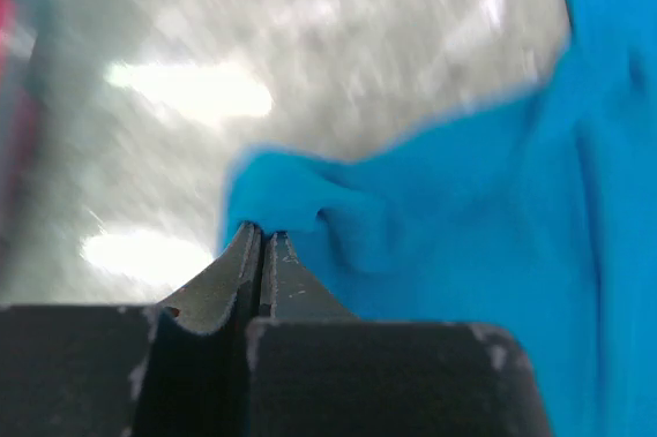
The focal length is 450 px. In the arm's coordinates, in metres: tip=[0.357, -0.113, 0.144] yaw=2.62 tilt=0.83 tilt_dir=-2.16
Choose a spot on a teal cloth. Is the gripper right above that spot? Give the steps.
Teal cloth: at (509, 217)
Going straight down, the gripper lands at: (263, 192)
Error right in the picture: about 0.153 m
Error up in the picture: about -0.014 m
Picture right, in the arm's axes = (cos(yaw), sin(yaw)) = (cos(2.62), sin(2.62)) = (-0.867, 0.498)
Picture up, in the arm's axes = (-sin(yaw), cos(yaw)) = (-0.498, -0.867)
Move = error right * picture right + error up * picture up = 0.153 * (-0.867, 0.498) + (-0.014) * (-0.498, -0.867) = (-0.126, 0.088) m
Target = tip + move = (0.357, -0.113) + (-0.126, 0.088) = (0.231, -0.025) m
Length of the move = sqrt((-0.126)^2 + 0.088^2) = 0.154 m
Lined up (within 0.02 m)? 0.154 >= 0.02, so no
